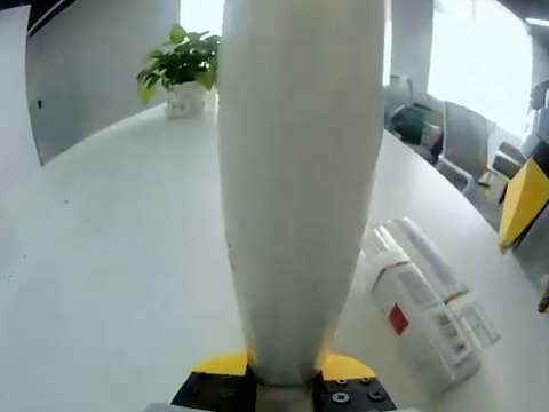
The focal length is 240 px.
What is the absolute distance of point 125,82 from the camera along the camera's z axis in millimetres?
1773

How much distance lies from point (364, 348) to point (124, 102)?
101.01 inches

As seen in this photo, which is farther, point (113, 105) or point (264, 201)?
point (113, 105)

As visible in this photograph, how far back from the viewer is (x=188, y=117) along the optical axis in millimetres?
754

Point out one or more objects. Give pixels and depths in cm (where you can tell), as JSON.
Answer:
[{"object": "round white table", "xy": [103, 287], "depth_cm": 15.3}, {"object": "potted plant", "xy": [183, 64], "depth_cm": 70.7}, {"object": "clear storage box", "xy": [429, 304]}, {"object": "tall white tube", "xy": [297, 150], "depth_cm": 3.5}]

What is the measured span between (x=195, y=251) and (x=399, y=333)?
0.539 ft

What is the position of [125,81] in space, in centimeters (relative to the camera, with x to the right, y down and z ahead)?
(-141.2, -124.3, 176.8)

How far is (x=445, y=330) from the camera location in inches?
3.50

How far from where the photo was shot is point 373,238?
0.16 metres

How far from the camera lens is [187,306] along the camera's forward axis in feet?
0.47

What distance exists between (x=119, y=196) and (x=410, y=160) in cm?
47.2

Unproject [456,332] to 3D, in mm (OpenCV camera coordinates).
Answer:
(96, 62, 87)

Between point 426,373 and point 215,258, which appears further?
point 215,258

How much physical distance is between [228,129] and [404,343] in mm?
142

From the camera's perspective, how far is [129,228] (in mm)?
222

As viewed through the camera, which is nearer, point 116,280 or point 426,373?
point 426,373

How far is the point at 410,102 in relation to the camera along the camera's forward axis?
4.887ft

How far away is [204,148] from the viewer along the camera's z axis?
0.43 metres
